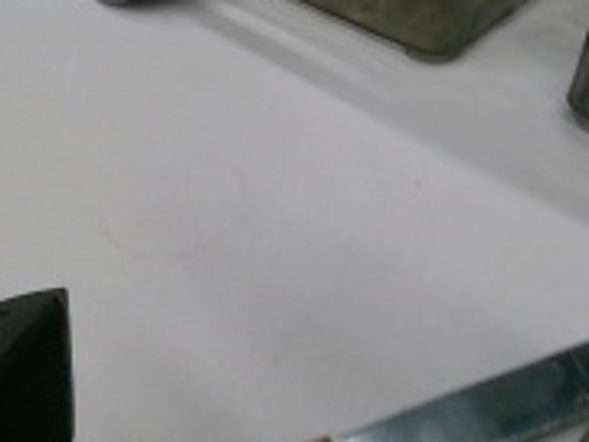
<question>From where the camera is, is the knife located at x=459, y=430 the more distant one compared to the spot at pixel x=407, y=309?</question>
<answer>No.</answer>
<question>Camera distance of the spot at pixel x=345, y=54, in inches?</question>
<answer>9.1 inches.</answer>
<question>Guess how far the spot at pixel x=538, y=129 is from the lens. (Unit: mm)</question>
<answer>202 millimetres.</answer>
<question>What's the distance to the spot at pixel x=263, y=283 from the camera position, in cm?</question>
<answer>16.7 centimetres.</answer>
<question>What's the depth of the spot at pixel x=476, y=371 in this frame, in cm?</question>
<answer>14.9 centimetres.</answer>
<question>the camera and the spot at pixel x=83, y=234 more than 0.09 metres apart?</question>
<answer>Yes.</answer>
